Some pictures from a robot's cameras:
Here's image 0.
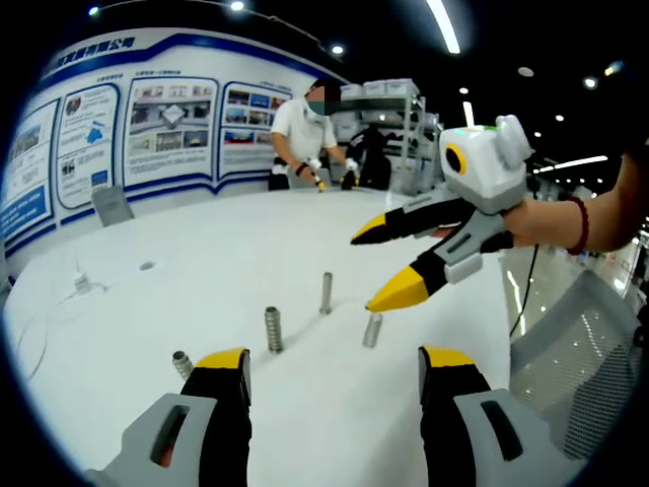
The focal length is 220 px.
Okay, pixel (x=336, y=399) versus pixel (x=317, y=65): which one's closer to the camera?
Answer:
pixel (x=336, y=399)
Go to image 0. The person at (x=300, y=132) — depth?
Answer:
about 1360 mm
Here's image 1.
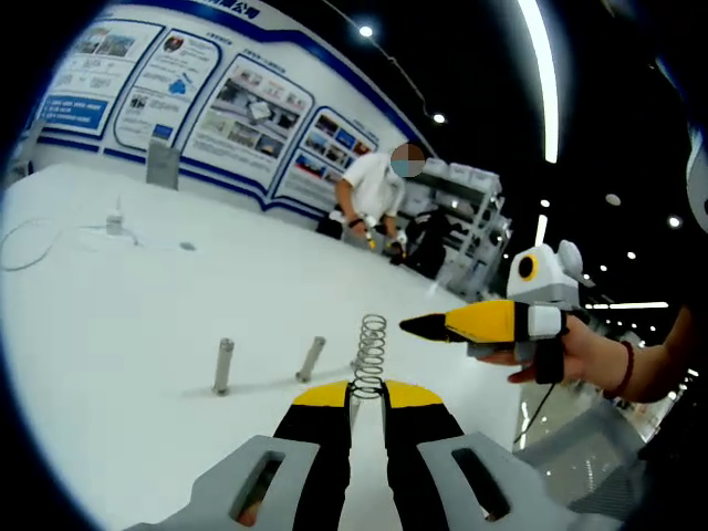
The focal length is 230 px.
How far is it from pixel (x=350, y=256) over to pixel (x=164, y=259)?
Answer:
about 877 mm
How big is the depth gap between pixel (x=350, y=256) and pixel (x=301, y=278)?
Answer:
about 585 mm
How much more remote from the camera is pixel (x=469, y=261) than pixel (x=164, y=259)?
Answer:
about 2700 mm
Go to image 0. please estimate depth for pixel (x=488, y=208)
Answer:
about 135 mm
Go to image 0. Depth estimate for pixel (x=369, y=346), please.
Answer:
about 229 mm
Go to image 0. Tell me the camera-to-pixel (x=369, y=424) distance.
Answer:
about 137 mm
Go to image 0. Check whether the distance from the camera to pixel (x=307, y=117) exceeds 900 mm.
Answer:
yes
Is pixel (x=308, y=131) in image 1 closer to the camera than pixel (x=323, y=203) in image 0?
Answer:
no
